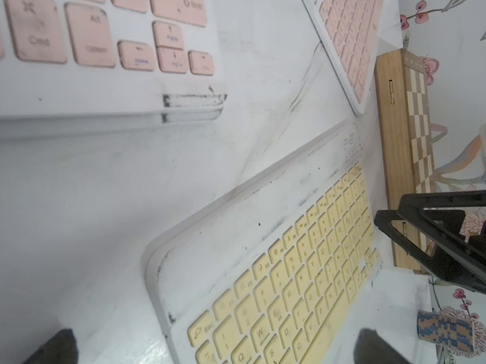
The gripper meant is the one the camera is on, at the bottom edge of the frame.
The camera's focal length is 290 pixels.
Prompt: How far to the left or right of where the gripper is pointing is the yellow keypad at column 261, row 339? Reply in plain English.
Response: That's 2.5 cm to the right.

